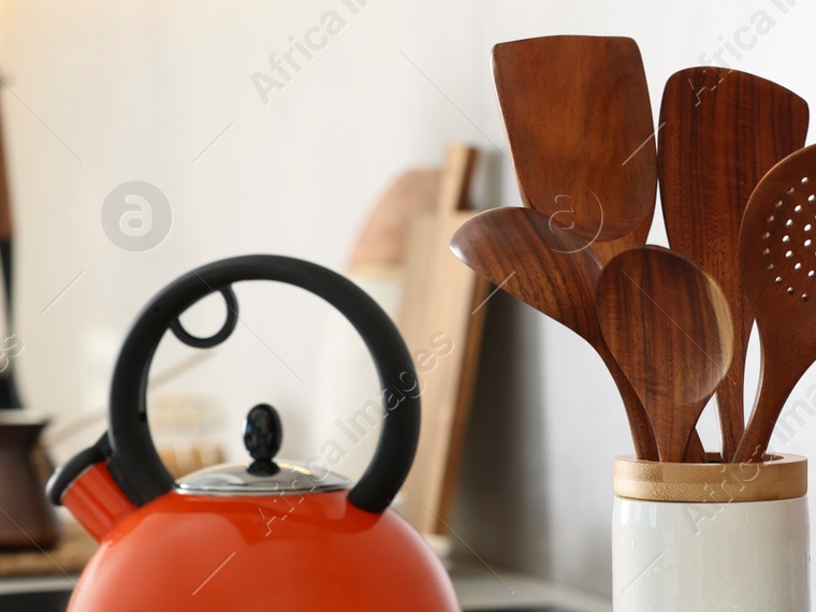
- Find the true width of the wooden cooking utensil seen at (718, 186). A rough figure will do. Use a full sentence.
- The physical width of the wooden cooking utensil seen at (718, 186) comes out to 7 centimeters.
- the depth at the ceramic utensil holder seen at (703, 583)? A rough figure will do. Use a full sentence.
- The ceramic utensil holder seen at (703, 583) has a depth from the camera of 118 centimeters.
